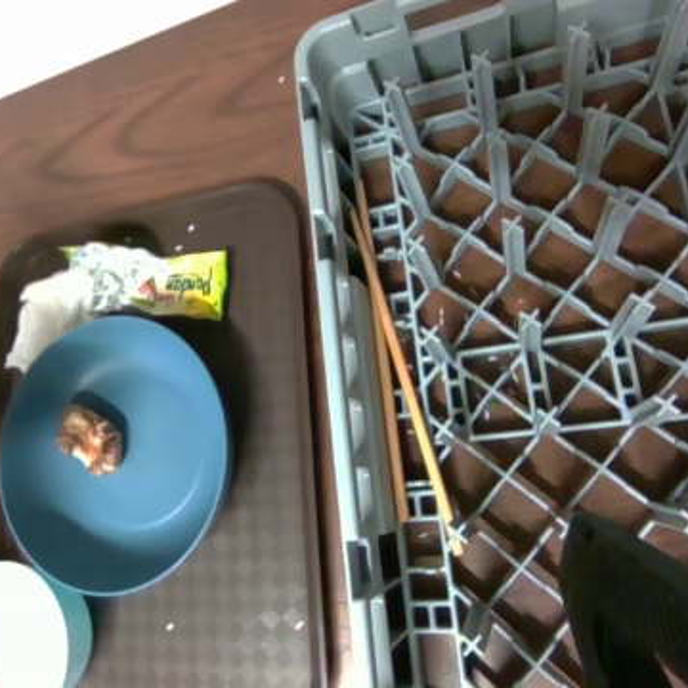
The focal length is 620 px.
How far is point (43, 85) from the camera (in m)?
0.634
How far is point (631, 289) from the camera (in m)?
0.381
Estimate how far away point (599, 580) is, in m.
0.081
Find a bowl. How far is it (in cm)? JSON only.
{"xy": [109, 528], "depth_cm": 49.2}
